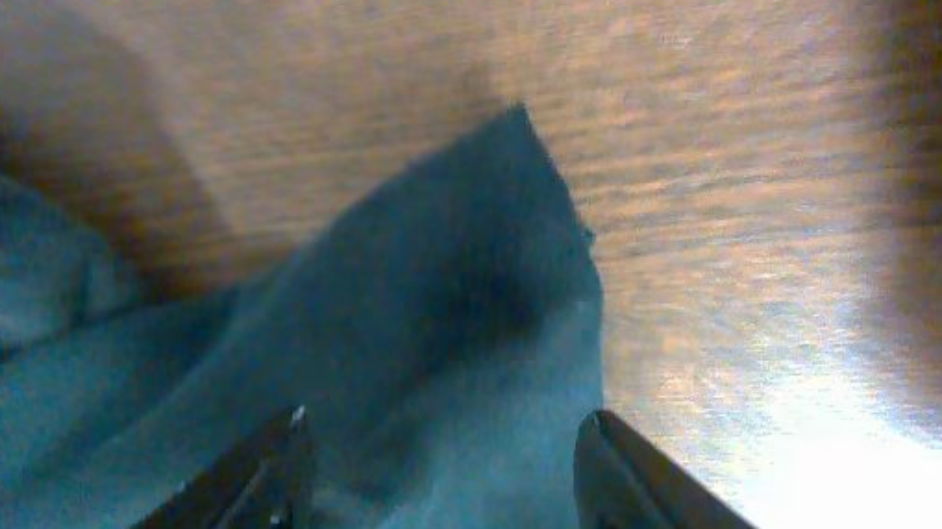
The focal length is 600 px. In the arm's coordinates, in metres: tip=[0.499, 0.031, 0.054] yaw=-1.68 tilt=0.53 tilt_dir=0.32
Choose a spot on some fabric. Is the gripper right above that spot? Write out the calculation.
Fabric: at (60, 393)
Spot straight below the gripper: (491, 376)
Gap right in the picture ~ -0.118 m
Gap up in the picture ~ -0.010 m
Picture right, in the arm's axes = (cos(yaw), sin(yaw)) = (cos(-1.68), sin(-1.68)) = (-0.109, -0.994)
Picture up, in the arm's axes = (-sin(yaw), cos(yaw)) = (0.994, -0.109)
Move = gap right * picture right + gap up * picture up = -0.118 * (-0.109, -0.994) + (-0.010) * (0.994, -0.109) = (0.003, 0.118) m
Goal = tip + move = (0.499, 0.031) + (0.003, 0.118) = (0.502, 0.149) m
Length of the move = sqrt(0.003**2 + 0.118**2) = 0.118 m
Lined up (within 0.02 m)? 0.118 >= 0.02, so no
